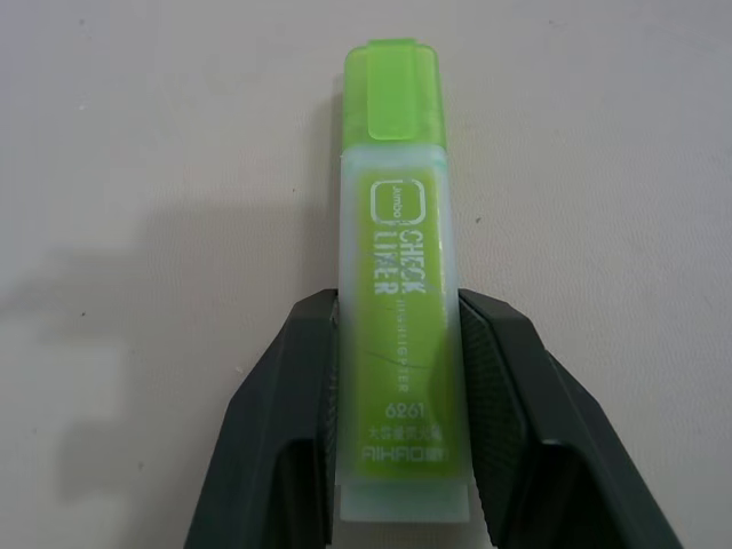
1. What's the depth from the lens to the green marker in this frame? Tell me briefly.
Estimated at 3.4 inches.
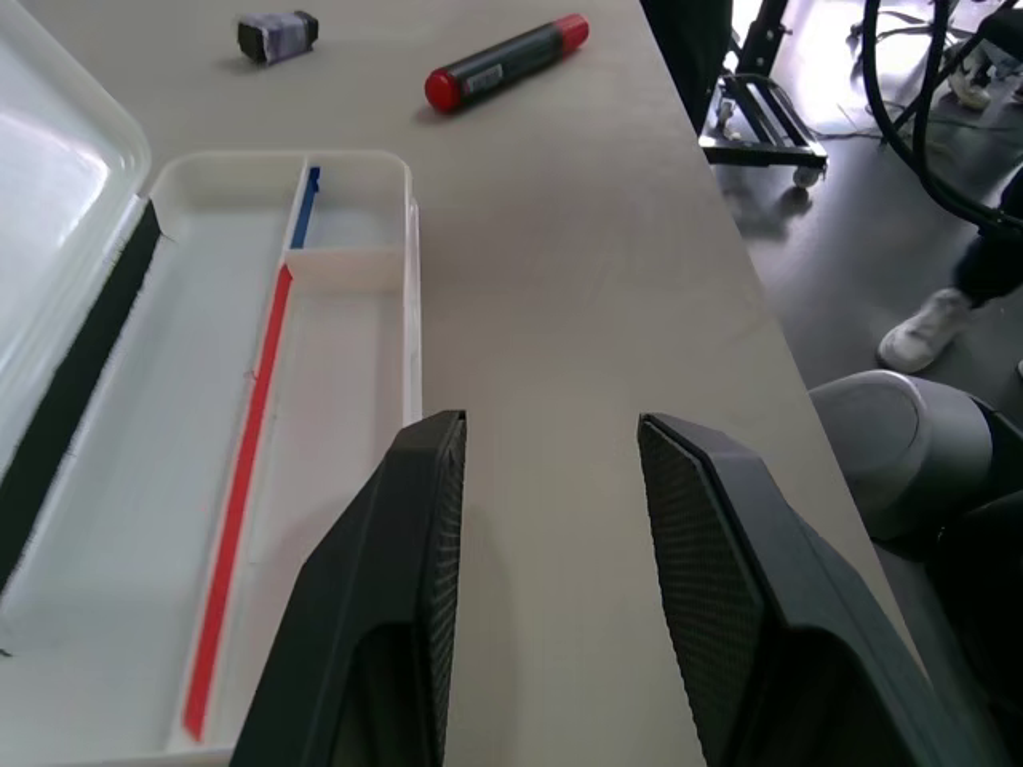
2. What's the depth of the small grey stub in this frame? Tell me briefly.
Estimated at 12.6 inches.
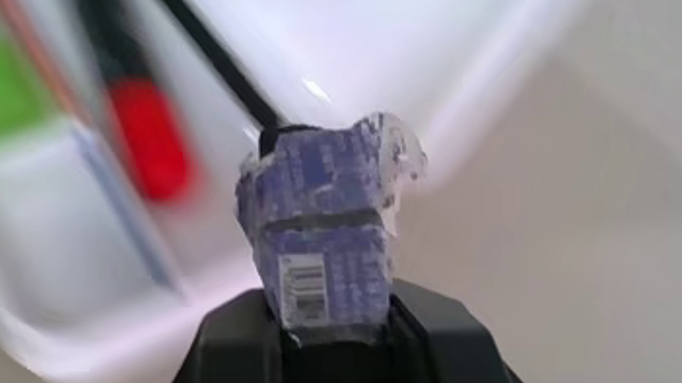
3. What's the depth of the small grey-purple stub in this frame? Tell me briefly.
Estimated at 3.3 inches.
